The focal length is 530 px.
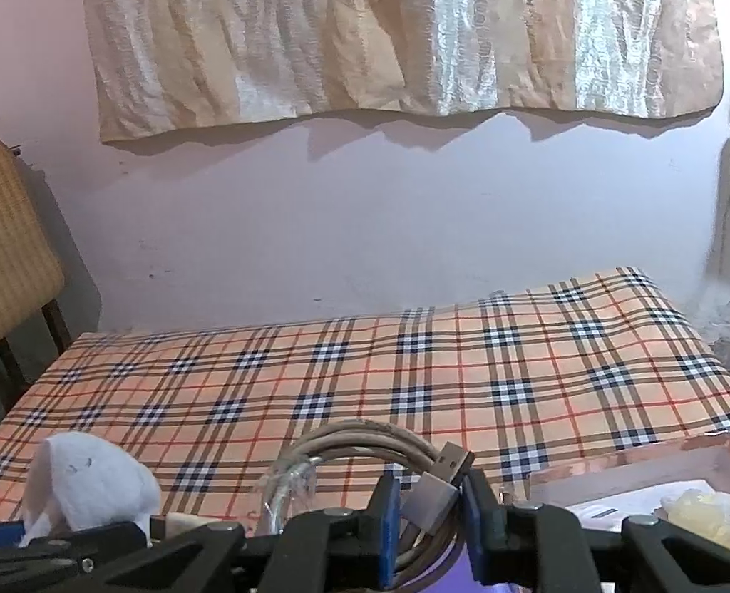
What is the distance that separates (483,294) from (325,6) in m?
0.681

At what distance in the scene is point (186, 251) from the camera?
1189 mm

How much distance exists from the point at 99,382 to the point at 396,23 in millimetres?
782

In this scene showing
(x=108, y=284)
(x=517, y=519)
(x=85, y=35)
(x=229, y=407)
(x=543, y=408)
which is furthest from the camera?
(x=108, y=284)

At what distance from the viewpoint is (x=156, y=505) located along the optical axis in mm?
187

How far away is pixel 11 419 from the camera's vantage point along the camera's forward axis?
1.966 feet

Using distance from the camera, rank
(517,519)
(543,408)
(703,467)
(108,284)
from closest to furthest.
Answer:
1. (517,519)
2. (703,467)
3. (543,408)
4. (108,284)

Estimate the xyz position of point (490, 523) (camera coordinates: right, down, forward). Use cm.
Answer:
(2.4, 4.4, 9.4)

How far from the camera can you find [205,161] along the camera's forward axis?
1094 mm

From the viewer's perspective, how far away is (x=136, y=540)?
0.169 meters

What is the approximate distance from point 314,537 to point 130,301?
133.3 centimetres

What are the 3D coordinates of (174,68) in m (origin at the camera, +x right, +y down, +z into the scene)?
(-0.392, -0.465, 0.957)

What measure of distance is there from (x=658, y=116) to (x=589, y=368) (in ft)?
2.214

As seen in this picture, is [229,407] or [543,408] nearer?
[543,408]

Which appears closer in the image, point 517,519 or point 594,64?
point 517,519

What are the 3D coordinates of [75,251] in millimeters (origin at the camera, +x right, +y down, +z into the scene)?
(-762, -135, 1243)

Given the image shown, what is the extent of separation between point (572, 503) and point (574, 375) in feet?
0.580

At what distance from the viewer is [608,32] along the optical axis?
0.843m

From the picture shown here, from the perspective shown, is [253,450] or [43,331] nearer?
[253,450]

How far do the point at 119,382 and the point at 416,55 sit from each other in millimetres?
740

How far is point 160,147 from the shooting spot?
109.5cm

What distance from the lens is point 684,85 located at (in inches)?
33.30

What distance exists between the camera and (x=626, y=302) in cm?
58.9
